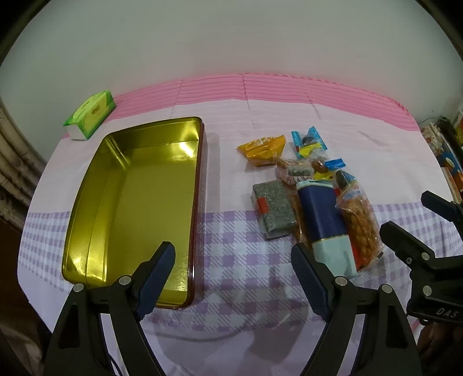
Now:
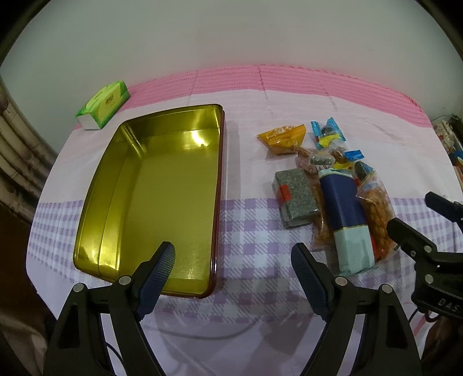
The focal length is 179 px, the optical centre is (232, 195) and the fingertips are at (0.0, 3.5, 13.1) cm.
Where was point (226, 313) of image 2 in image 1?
[207, 322]
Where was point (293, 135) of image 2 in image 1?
[273, 147]
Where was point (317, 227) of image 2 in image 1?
[296, 239]
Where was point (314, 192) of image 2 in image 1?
[292, 204]
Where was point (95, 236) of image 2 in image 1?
[82, 247]
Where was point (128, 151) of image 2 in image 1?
[112, 162]
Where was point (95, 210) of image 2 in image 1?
[82, 220]
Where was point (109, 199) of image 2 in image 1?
[95, 210]
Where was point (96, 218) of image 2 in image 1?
[83, 229]
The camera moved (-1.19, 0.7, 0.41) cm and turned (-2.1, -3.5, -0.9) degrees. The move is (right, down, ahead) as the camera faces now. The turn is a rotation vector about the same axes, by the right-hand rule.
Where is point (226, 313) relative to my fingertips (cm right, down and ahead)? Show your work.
Same point in image 1: (207, 322)
Lens distortion: too large to triangulate
Depth: about 15.0 cm
Right of the camera: about -0.6 cm
Down from the camera: about 11.8 cm
Offset = (right, down, depth) - fingertips = (-0.6, 11.8, 15.0) - (0.0, 3.5, 13.1) = (-0.6, 8.3, 1.9) cm
Is that point where the fingertips would close? no
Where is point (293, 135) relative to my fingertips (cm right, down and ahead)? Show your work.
Same point in image 1: (273, 147)
Lens distortion: small
Corrected for the turn = (273, 147) rotated by (2.1, 3.5, 0.9) degrees = (286, 140)
Disparity in x = 286 - 293 = -7 px, too small to triangulate
Depth: about 21.1 cm
Right of the camera: about 7.9 cm
Down from the camera: about -7.7 cm
Offset = (right, down, depth) - fingertips = (7.9, -7.7, 21.1) - (0.0, 3.5, 13.1) = (7.9, -11.2, 8.0) cm
Is that point where the fingertips would close? no
